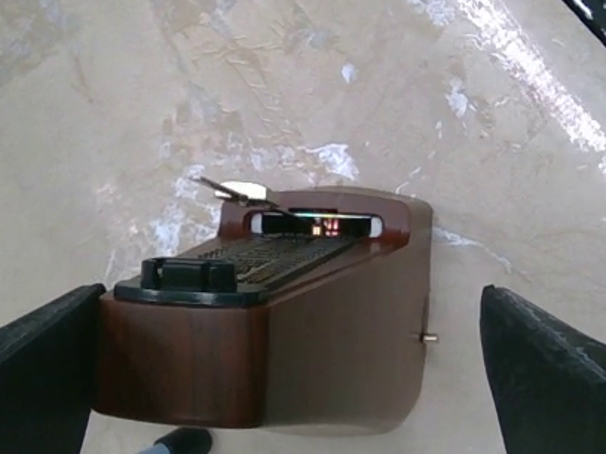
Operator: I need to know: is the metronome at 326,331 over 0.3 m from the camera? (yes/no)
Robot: No
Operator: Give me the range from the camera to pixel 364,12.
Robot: The camera is 34 cm from pixel 364,12.
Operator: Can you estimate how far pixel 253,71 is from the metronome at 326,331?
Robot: Best guess: 22 cm.
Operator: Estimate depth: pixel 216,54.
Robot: The depth is 36 cm.
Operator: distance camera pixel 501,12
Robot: Pixel 501,12 sits about 32 cm away.
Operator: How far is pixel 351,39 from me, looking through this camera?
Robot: Around 34 cm.
